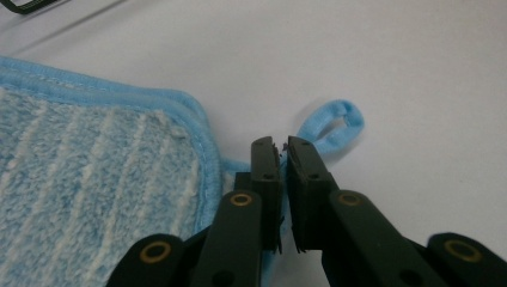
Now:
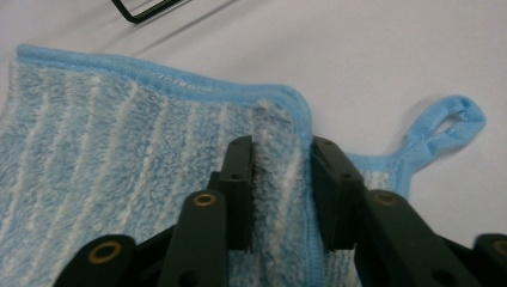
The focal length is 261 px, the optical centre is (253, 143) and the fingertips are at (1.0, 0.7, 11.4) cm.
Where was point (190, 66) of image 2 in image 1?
[81, 66]
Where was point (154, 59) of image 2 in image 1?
[38, 57]
